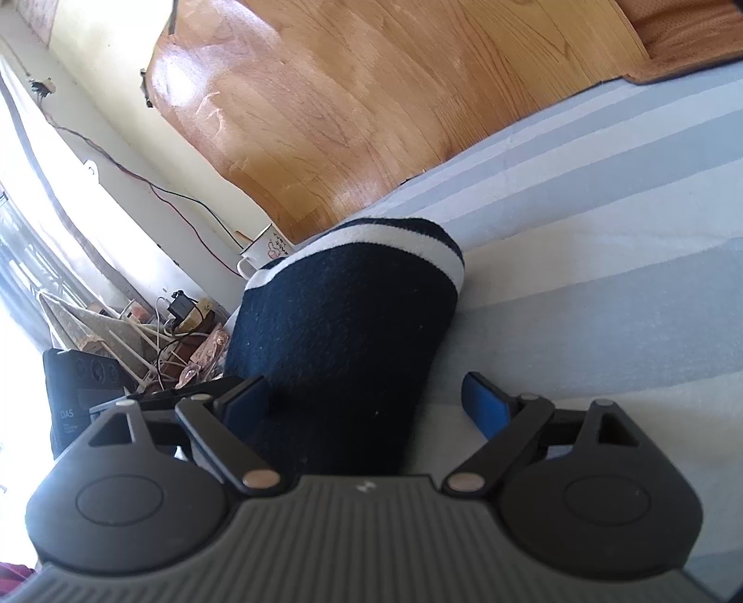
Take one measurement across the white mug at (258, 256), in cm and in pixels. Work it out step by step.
Actual size ~ 11.3 cm
Edge pixels: (240, 272), (283, 236)
Apparent size = sqrt((283 - 240)**2 + (272 - 236)**2) = 56 px
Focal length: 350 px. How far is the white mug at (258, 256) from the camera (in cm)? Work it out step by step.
Depth = focal length * actual size / apparent size = 350 * 11.3 / 56 = 70.6 cm
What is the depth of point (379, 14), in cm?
36.4
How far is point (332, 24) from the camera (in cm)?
39.2
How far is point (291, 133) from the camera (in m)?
0.570
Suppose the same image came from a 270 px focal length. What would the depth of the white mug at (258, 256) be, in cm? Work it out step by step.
Depth = focal length * actual size / apparent size = 270 * 11.3 / 56 = 54.5 cm
